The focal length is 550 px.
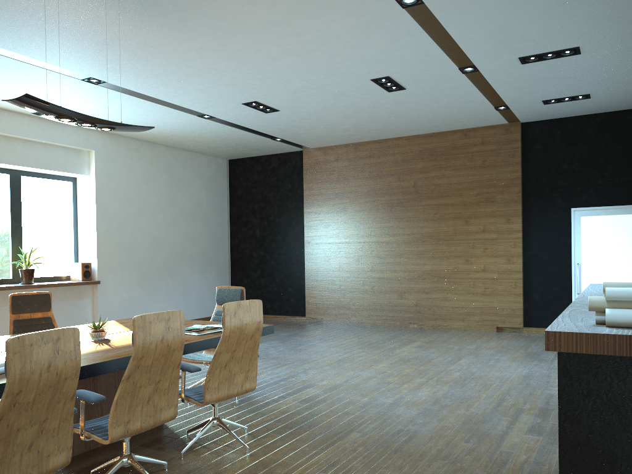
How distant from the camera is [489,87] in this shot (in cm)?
757

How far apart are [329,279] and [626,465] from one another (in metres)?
10.1

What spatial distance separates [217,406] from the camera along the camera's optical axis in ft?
13.7

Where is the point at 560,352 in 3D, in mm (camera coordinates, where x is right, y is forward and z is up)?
(669, 1495, -246)

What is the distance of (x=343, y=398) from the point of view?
5.50m

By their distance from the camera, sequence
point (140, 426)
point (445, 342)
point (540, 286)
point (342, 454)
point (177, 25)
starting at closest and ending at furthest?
point (140, 426)
point (342, 454)
point (177, 25)
point (445, 342)
point (540, 286)

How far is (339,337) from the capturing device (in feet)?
31.1

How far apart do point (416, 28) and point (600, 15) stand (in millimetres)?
1753

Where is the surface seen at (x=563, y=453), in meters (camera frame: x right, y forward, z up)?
(0.68, 1.50, -0.52)

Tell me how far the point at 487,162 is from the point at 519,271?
204 centimetres

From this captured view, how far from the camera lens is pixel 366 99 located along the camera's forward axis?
26.4 feet

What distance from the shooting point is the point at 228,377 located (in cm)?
404

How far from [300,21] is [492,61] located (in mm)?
2556

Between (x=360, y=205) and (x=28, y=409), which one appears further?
(x=360, y=205)

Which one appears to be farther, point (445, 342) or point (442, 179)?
point (442, 179)

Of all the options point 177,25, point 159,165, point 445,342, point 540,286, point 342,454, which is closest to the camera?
point 342,454

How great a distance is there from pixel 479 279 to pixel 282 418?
6.15 metres

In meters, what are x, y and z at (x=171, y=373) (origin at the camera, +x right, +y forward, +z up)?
(-0.91, 3.45, -0.70)

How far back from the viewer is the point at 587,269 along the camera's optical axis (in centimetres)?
920

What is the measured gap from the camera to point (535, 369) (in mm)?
6691

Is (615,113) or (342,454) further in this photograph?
(615,113)

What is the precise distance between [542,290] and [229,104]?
20.0ft

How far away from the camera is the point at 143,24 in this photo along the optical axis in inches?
210
